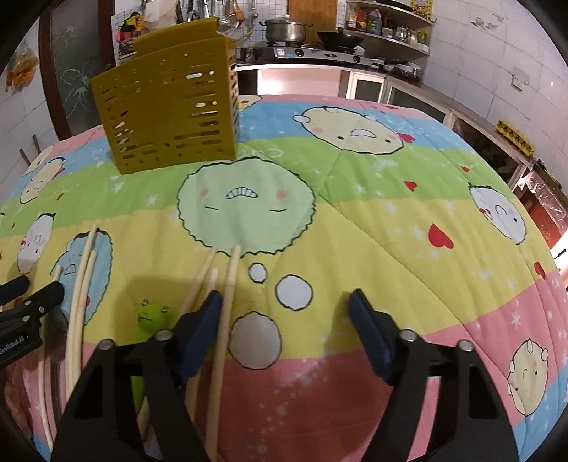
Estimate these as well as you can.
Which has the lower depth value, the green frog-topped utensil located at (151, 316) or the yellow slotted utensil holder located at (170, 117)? The green frog-topped utensil.
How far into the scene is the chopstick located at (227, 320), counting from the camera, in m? 0.111 m.
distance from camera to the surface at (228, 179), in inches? 7.3 in.
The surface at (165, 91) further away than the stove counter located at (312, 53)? No.
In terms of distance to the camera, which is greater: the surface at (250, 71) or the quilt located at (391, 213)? The surface at (250, 71).
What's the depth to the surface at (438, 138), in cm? 27.2 cm.
